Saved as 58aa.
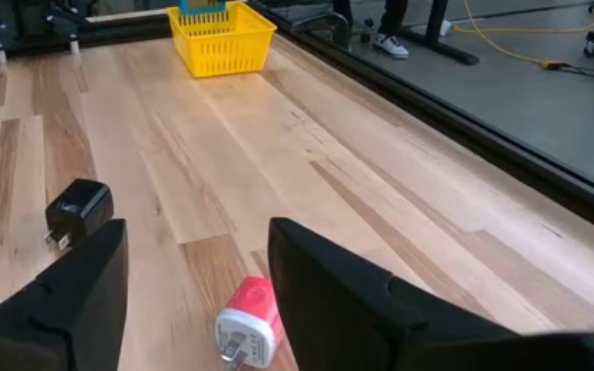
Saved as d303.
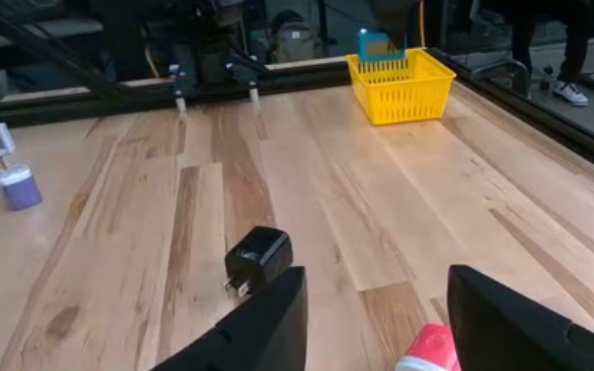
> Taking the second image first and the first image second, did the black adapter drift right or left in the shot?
Left
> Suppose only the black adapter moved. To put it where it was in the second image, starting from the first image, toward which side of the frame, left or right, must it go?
Right
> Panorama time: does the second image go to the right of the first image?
No
